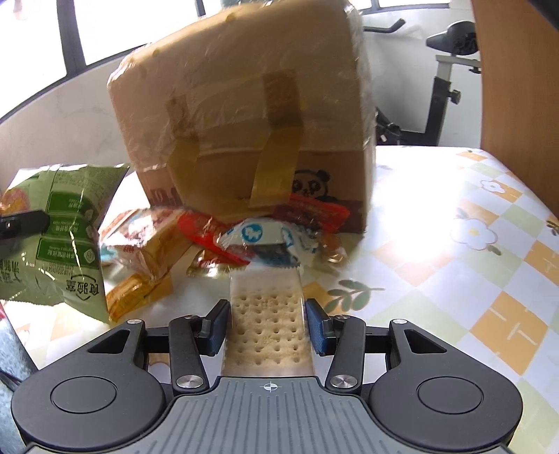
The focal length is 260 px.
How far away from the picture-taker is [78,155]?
954 millimetres

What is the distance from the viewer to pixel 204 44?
0.172 metres

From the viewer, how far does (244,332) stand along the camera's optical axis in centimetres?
11.6

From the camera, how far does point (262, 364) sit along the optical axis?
10.2 centimetres

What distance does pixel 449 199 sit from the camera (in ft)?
0.865

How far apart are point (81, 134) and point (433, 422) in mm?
1393

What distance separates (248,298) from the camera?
132 mm

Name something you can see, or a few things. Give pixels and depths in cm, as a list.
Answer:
- cracker pack (268, 332): 11.5 cm
- table (454, 279): 17.3 cm
- exercise bike (447, 70): 60.0 cm
- cardboard box (245, 114): 20.7 cm
- panda (311, 182): 22.9 cm

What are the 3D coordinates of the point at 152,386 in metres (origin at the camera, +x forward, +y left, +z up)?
(0.053, 0.029, -0.035)

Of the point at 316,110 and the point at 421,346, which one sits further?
the point at 316,110

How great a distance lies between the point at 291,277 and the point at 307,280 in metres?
0.074

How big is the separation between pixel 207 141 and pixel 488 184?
14.85 inches

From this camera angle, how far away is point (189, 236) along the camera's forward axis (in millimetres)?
253

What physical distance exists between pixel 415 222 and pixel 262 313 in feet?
0.663

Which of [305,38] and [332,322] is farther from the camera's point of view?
[305,38]

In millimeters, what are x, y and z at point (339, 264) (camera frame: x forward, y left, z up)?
(217, -58, -17)

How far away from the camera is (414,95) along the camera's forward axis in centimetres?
98.7

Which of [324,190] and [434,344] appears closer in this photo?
[434,344]
